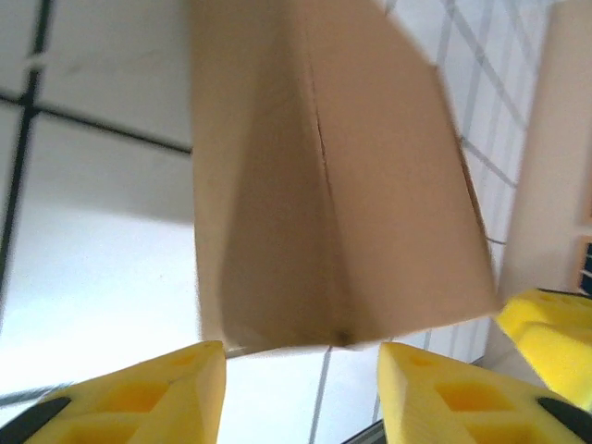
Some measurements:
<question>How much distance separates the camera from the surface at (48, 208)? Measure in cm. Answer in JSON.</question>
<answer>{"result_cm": 12.5}</answer>
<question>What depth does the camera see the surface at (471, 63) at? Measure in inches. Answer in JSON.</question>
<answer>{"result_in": 15.6}</answer>
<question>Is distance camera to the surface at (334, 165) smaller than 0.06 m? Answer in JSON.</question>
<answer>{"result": false}</answer>
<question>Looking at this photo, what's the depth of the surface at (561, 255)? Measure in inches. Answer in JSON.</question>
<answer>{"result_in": 24.0}</answer>
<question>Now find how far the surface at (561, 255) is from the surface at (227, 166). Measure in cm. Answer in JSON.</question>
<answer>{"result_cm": 67.9}</answer>
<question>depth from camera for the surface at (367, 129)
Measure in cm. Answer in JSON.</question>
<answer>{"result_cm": 12.6}</answer>
